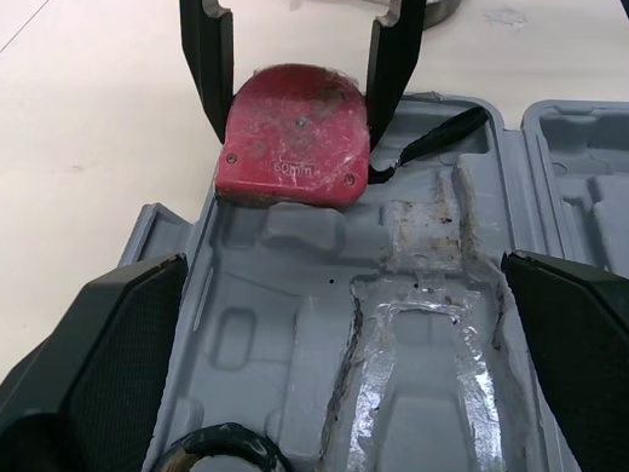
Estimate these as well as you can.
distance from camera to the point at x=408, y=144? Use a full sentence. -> Along the camera's viewing axis, the point at x=408, y=144 is 21.5 cm out.
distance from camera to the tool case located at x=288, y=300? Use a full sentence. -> Along the camera's viewing axis, the tool case located at x=288, y=300 is 17.7 cm out.
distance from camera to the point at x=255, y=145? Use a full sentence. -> Along the camera's viewing axis, the point at x=255, y=145 is 18.1 cm out.
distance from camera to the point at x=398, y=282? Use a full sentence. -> Along the camera's viewing axis, the point at x=398, y=282 is 18.1 cm out.
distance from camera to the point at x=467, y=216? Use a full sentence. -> Along the camera's viewing axis, the point at x=467, y=216 is 18.2 cm out.
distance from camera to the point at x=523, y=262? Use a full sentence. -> Along the camera's viewing axis, the point at x=523, y=262 is 9.5 cm out.
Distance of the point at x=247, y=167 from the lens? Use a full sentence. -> In this image, the depth of the point at x=247, y=167 is roughly 18.0 cm.
